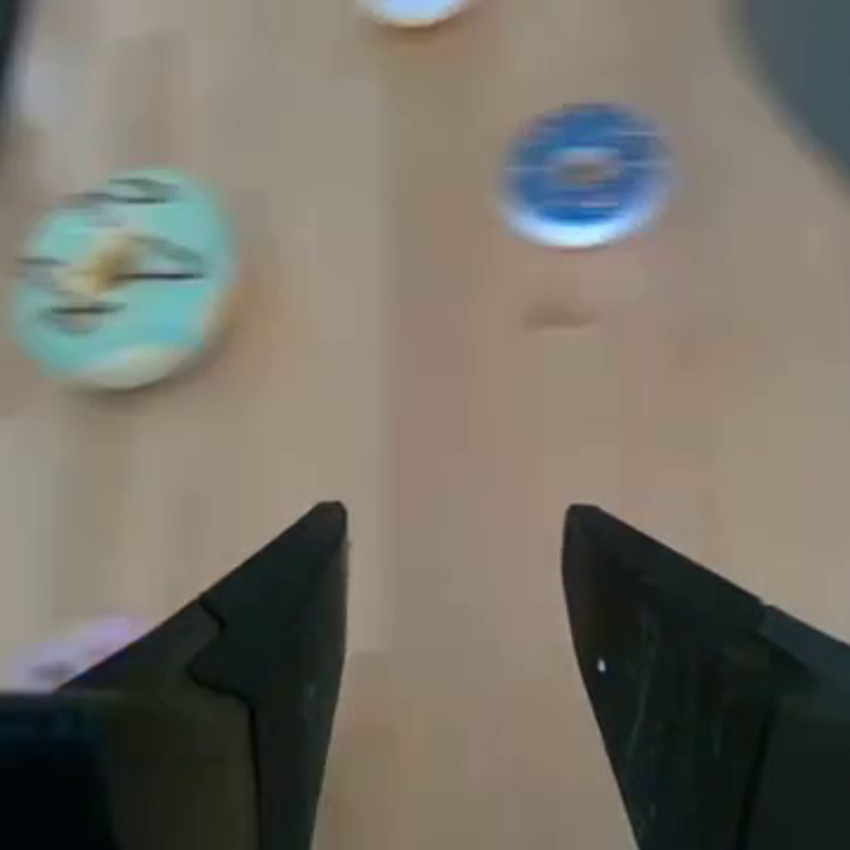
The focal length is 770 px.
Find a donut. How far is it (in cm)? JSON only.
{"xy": [126, 267], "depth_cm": 25.2}
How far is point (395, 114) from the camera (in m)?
0.28
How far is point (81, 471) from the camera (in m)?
0.26
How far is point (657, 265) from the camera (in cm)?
23.3
